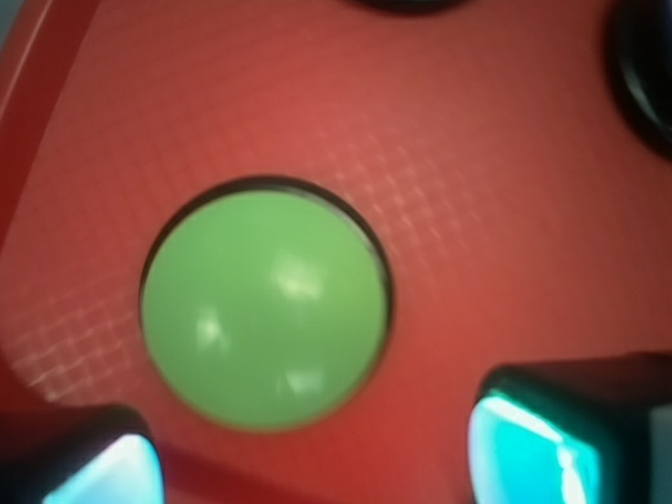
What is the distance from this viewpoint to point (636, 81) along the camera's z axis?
0.156 m

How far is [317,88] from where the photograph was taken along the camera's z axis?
0.498ft

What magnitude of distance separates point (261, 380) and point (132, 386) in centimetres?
6.0

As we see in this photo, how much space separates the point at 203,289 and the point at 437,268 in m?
0.086

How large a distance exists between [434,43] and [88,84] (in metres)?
0.123

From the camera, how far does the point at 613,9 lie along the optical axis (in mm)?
165

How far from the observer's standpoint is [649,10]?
14.7cm

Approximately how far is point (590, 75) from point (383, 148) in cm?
8.8

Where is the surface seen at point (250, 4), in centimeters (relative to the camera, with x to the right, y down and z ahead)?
(-2.9, -8.6, 14.8)

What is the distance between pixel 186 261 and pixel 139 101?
6.7 cm

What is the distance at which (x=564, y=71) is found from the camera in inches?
6.42

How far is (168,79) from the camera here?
14.5cm

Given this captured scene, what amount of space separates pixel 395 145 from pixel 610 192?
3.49 inches

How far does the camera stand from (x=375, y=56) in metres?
0.154

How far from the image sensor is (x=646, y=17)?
14.8 cm

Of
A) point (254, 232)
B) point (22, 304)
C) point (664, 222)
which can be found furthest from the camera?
point (664, 222)

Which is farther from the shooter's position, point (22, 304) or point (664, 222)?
point (664, 222)

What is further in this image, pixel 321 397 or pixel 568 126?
pixel 568 126

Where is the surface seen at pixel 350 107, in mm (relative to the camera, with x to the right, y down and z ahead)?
(5, -51, 153)

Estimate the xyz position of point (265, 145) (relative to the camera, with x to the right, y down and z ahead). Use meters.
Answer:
(-0.025, -0.038, 0.150)

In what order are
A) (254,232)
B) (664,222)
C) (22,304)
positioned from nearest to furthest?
(254,232), (22,304), (664,222)

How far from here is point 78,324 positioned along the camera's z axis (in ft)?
0.470

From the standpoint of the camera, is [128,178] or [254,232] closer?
[254,232]
